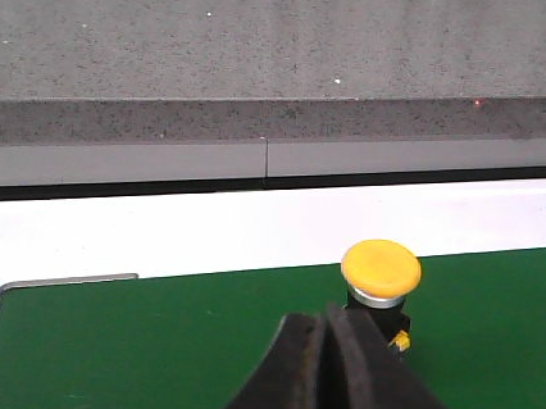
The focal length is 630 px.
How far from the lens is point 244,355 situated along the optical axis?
34.8 cm

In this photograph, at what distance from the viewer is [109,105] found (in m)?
0.520

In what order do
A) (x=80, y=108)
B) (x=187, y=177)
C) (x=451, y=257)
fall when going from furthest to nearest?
(x=187, y=177) → (x=80, y=108) → (x=451, y=257)

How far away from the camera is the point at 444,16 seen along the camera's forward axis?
2.340 feet

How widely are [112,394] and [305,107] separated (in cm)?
29.9

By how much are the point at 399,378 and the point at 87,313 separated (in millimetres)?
314

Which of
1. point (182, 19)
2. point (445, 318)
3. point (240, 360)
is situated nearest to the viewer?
point (240, 360)

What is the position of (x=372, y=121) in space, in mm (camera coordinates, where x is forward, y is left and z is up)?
(555, -88, 74)

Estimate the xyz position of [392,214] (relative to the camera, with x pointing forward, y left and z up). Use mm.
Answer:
(564, -108, -9)

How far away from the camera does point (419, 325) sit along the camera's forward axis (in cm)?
36.9

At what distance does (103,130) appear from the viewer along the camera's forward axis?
0.534 meters

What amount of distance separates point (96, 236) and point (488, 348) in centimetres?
32.1

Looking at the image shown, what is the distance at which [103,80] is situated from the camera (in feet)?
1.779

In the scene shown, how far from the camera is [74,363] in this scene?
0.343 m

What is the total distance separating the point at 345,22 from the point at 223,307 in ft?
1.346

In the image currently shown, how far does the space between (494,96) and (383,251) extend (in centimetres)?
29.8

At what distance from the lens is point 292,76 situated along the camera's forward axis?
56.9 centimetres

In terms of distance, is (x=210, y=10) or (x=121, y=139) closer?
(x=121, y=139)

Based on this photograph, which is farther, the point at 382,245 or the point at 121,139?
the point at 121,139

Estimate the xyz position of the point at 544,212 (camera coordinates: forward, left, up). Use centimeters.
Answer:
(57.4, -25.3, -0.7)

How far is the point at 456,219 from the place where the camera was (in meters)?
0.562

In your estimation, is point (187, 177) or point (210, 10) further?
point (210, 10)

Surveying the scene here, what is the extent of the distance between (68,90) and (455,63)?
1.159 ft
